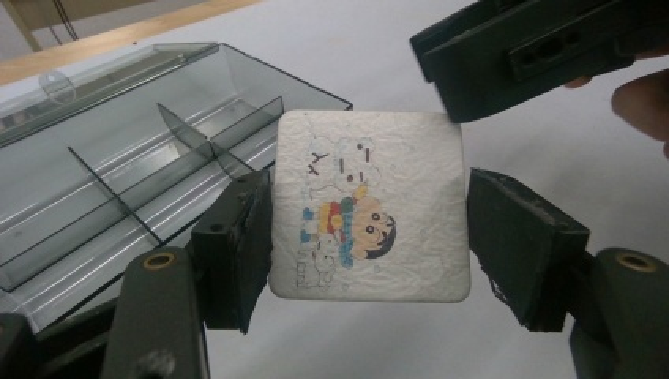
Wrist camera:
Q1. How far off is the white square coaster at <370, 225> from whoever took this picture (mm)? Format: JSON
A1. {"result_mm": 90}

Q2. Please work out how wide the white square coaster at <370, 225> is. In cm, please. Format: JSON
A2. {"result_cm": 5.1}

